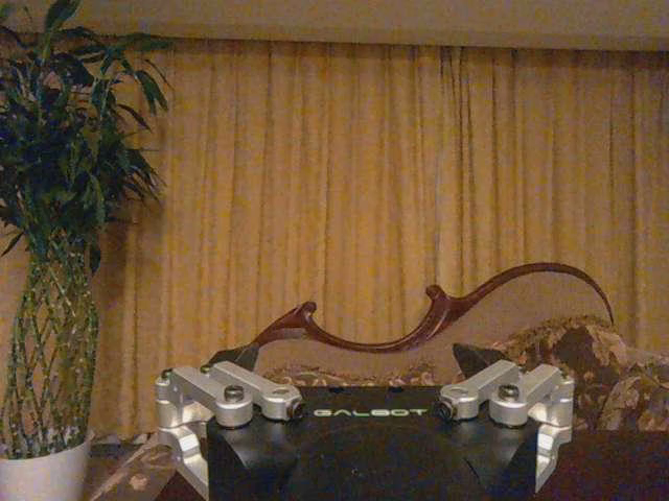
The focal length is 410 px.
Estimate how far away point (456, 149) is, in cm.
238.5
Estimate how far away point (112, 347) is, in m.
2.284
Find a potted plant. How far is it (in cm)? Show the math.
Pixel: (73, 166)
Edges: (83, 28), (83, 446)
Size in the image = 446 - 28 = 418 px
Actual size ≈ 170.3 cm
Distance = focal length * actual size / size in the image = 410 * 170.3 / 418 = 167.0 cm
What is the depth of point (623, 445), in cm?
58.8
